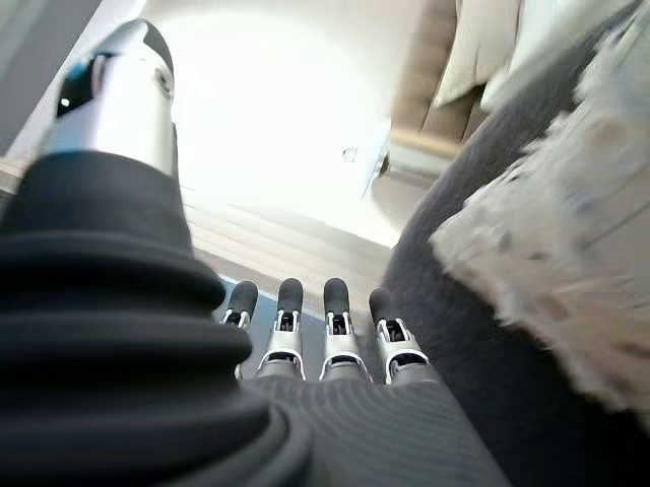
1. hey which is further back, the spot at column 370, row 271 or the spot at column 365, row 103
spot at column 365, row 103
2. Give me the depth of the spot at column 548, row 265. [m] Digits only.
0.28
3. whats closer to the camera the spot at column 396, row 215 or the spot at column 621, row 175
spot at column 621, row 175
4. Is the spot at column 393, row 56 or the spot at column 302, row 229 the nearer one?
spot at column 302, row 229
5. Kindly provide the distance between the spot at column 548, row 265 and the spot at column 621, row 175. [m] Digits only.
0.10
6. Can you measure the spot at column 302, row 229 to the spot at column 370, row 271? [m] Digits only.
0.40
